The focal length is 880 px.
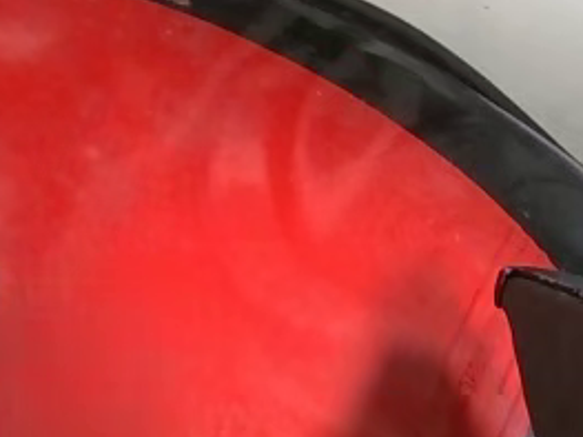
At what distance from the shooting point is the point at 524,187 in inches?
5.24

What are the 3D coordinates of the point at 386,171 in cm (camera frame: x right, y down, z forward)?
(1.4, -0.7, 13.2)

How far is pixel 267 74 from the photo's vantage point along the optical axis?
13.8 centimetres

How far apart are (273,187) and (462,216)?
1.07 inches

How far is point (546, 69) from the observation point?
0.18 m

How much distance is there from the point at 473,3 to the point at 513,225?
2.83 inches

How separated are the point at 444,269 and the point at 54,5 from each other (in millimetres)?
73

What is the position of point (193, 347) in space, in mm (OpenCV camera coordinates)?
(-13, 16, 111)

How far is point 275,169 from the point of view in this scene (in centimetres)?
12.9

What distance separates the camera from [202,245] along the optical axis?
12.1 cm

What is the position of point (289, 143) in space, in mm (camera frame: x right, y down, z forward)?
(-1, -11, 132)

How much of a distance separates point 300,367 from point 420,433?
0.02m

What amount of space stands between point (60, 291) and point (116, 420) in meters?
0.02

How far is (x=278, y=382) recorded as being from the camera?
110 mm

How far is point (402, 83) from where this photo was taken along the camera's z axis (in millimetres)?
141

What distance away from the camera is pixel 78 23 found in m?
0.14

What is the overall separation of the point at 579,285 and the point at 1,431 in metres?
0.07

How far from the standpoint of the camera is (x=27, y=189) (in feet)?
0.40
